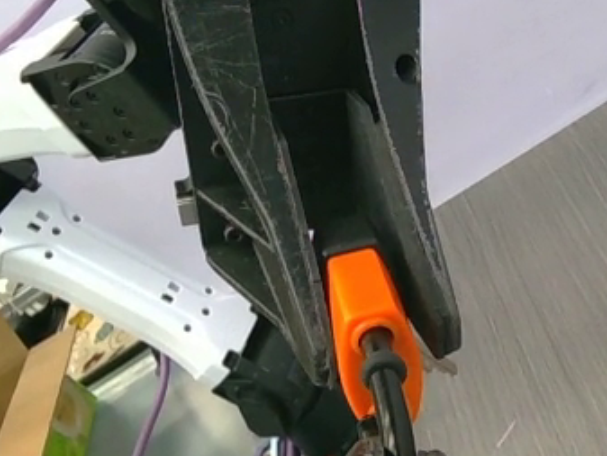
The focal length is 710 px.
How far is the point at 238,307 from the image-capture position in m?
0.458

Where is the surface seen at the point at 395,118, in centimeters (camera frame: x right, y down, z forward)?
(2.4, -2.8, 17.8)

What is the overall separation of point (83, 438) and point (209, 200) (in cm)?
53.5

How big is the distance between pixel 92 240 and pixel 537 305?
0.302m

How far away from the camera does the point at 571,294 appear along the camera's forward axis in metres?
0.480

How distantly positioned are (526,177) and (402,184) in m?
0.413

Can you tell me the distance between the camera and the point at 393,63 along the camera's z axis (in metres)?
0.178

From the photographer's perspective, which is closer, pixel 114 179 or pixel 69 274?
pixel 69 274

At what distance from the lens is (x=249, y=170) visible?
17.1cm

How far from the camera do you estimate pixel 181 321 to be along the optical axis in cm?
44.4

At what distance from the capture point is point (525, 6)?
1.951 ft

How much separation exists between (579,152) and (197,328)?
0.320 metres

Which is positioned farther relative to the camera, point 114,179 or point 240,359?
point 114,179

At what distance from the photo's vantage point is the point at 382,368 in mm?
143

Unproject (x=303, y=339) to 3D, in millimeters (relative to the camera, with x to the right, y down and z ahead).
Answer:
(0, 27, 178)

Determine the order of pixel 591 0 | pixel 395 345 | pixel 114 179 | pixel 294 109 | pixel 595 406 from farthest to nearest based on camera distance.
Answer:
1. pixel 114 179
2. pixel 591 0
3. pixel 595 406
4. pixel 294 109
5. pixel 395 345

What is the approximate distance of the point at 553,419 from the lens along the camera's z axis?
1.459ft
